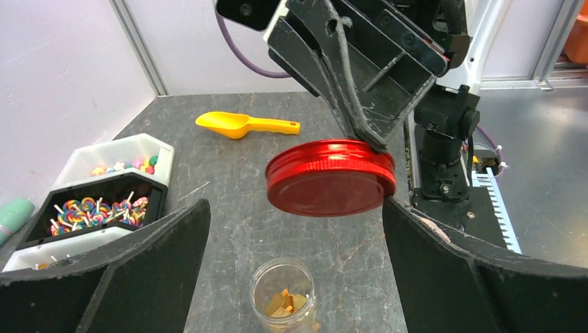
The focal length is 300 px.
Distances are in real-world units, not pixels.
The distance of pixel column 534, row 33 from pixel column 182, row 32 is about 33.1 in.
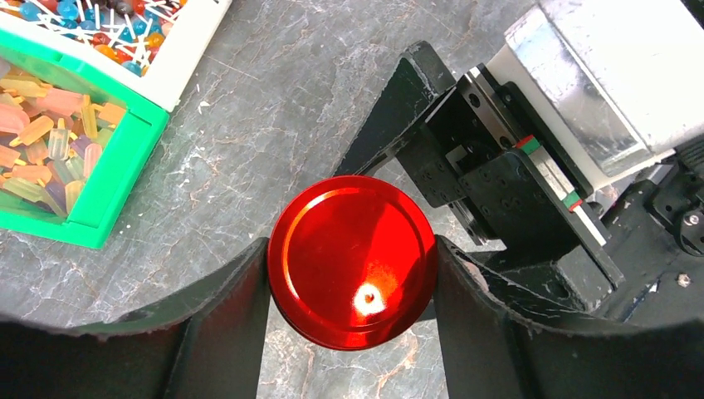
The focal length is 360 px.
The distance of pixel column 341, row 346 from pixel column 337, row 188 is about 2.2 in.
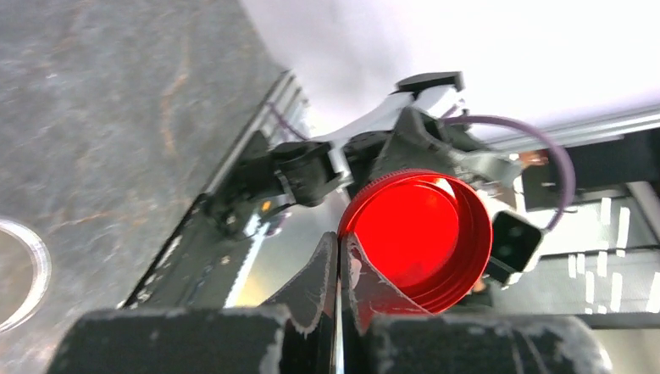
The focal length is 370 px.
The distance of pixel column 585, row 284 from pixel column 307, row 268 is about 165.4 in.
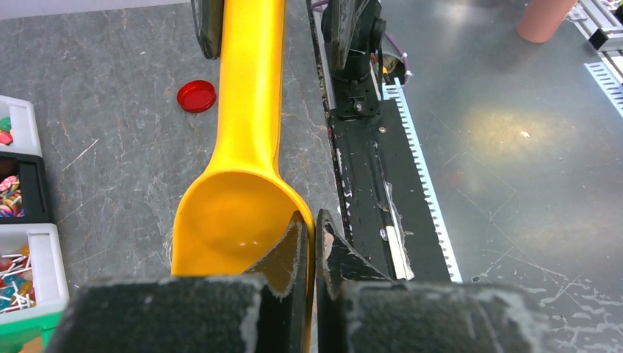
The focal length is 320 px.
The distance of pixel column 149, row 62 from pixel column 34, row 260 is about 15.1 in.
